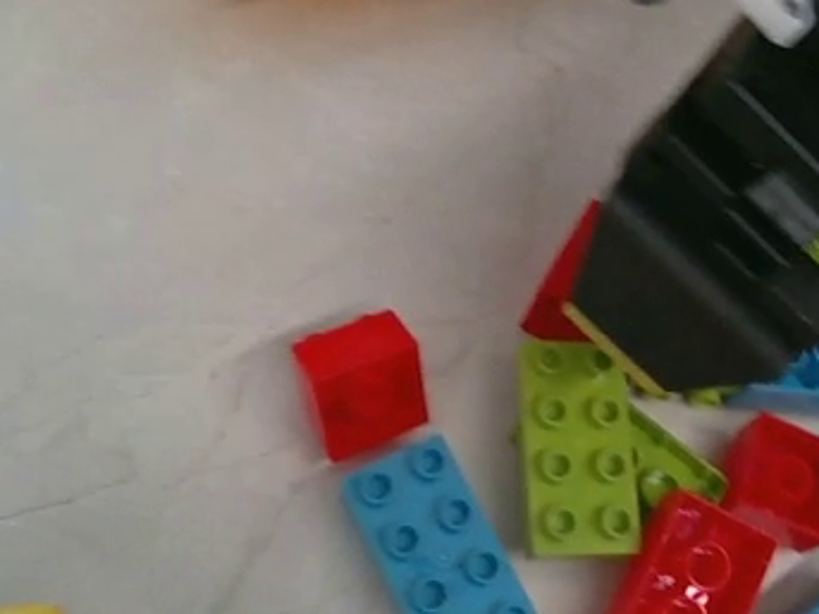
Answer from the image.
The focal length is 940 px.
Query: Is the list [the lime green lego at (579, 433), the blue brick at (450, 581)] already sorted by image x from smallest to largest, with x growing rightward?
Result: no
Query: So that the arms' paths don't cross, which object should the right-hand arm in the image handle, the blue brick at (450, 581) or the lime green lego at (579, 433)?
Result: the lime green lego
